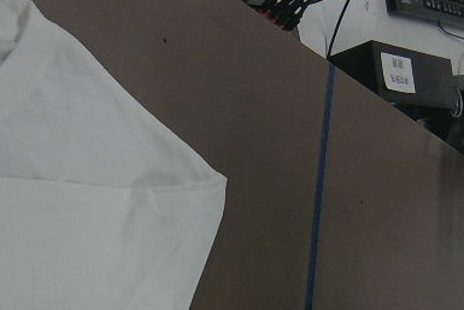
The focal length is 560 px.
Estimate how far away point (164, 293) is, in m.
0.428
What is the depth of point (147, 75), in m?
0.445
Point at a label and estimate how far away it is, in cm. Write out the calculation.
Position in the image: (397, 68)
Edge pixels: (395, 55), (400, 92)
Span in the image = √((400 − 395)² + (92 − 55)²) = 37 px
Real span ≈ 5.3 cm
Depth = focal length × real span / span in the image = 560 × 5.3 / 37 = 80.2 cm
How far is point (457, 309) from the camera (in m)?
0.747
